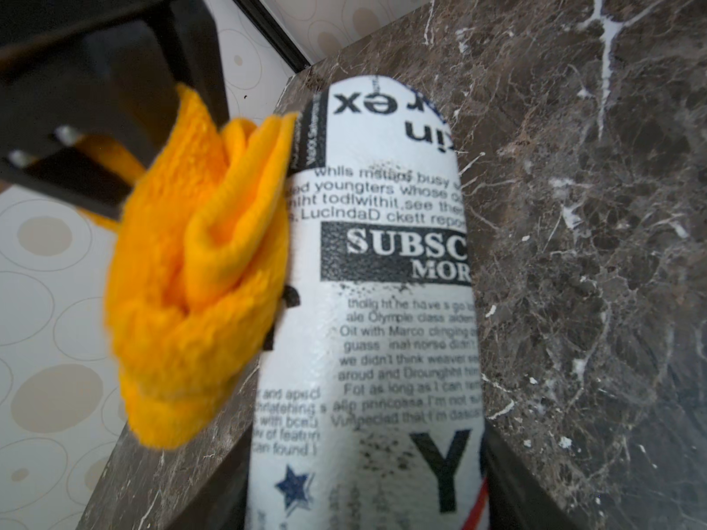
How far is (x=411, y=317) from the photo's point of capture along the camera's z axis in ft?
0.23

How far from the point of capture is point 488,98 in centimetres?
28.7

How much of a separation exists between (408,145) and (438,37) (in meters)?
0.39

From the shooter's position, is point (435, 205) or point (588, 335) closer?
point (435, 205)

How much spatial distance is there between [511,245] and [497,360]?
81 mm

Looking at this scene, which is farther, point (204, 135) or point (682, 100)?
point (682, 100)

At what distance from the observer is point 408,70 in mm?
389

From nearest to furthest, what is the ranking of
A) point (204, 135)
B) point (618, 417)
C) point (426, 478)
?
point (426, 478) < point (204, 135) < point (618, 417)

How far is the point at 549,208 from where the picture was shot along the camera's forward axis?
0.21m

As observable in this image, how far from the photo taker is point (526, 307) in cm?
19.7

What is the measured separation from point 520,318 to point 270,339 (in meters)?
0.19

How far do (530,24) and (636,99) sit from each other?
0.15m

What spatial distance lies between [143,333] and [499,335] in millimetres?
204

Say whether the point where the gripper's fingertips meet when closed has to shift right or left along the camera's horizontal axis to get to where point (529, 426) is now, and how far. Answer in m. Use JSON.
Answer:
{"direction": "right", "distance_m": 0.101}

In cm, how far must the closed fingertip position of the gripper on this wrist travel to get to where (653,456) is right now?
15.3

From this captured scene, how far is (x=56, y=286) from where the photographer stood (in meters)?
0.50

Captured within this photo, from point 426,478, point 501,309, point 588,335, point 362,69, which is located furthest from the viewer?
point 362,69

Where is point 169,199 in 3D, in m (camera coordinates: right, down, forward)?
(-0.044, -0.015, 0.075)

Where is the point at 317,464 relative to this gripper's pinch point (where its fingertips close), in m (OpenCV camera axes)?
(-0.013, -0.012, -0.033)

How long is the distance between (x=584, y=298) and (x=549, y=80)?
187 millimetres

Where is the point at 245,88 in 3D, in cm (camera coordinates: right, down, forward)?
(-23.2, -35.9, 65.9)

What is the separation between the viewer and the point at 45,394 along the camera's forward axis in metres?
0.51

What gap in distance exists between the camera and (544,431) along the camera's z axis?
16.8 cm

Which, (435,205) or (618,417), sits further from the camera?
(618,417)

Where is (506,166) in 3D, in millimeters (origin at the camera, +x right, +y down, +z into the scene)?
(131, -79, 247)

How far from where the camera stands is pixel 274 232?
6.9 centimetres

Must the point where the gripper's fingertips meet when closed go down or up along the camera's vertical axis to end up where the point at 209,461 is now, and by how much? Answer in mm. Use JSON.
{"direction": "down", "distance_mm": 164}
